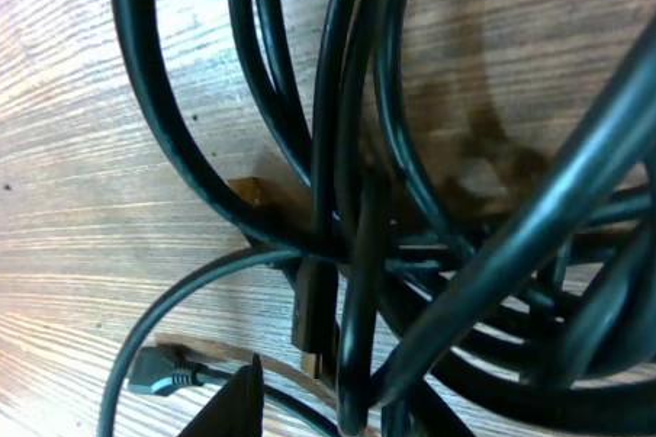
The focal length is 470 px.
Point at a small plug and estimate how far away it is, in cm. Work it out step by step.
Location: (164, 373)
Edge pixels: (164, 396), (168, 346)
Apparent size = sqrt((168 - 164)^2 + (396 - 346)^2) = 50 px
Real size: about 2.1 cm
Distance = focal length * real size / apparent size = 470 * 2.1 / 50 = 19.7 cm
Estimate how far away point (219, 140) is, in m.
0.154
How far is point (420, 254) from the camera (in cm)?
11.4
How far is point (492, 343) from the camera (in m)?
0.100
